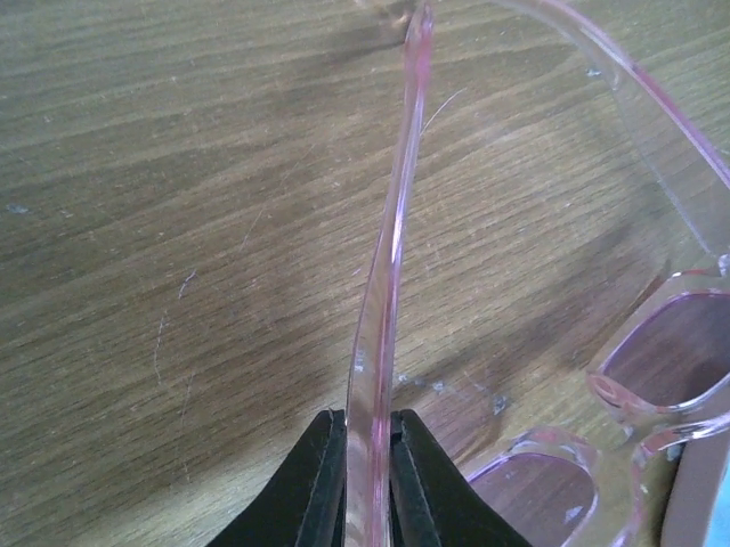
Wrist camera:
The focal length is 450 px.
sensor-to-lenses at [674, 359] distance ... 15.8 centimetres.
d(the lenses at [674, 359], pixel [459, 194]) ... 10.5 centimetres.
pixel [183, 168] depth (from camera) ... 10.0 centimetres.
